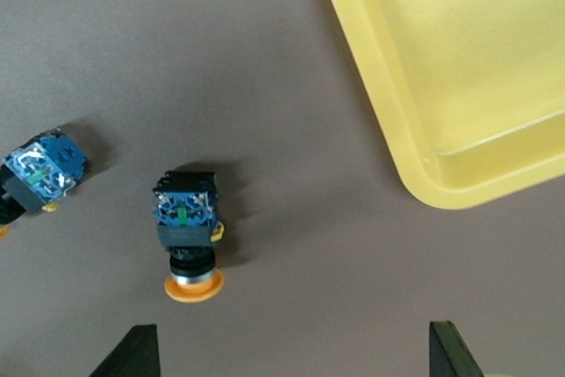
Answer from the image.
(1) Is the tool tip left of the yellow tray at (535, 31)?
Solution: yes
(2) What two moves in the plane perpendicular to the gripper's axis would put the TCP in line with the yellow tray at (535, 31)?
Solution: 133 mm to the right and 123 mm up
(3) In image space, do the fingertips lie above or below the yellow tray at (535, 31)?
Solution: below
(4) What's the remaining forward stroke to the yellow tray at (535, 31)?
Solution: 111 mm
